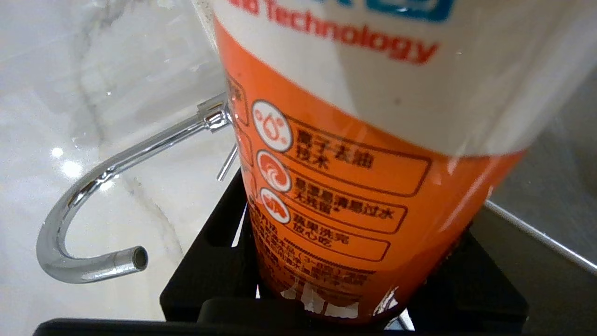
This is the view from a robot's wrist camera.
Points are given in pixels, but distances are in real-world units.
Q1. How far would I have to move to get from the spot at pixel x=184, y=26 to the spot at pixel x=6, y=151 in a straight line?
A1. 11.4 in.

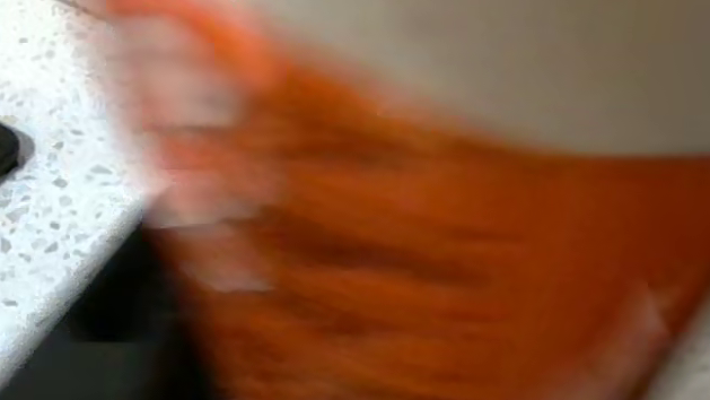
Q2. How far would I have to move to get from the spot at pixel x=70, y=24 to the spot at pixel x=110, y=179 in a straight line?
A2. 3.0 in.

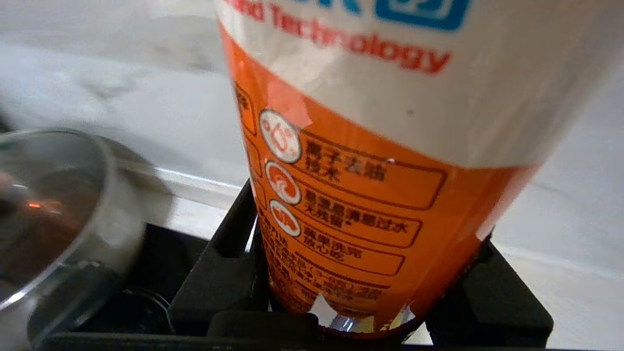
Q3. How far would I have to move to get from the spot at pixel x=79, y=174 to the spot at pixel x=591, y=331 in a straight line?
A3. 24.9 in.

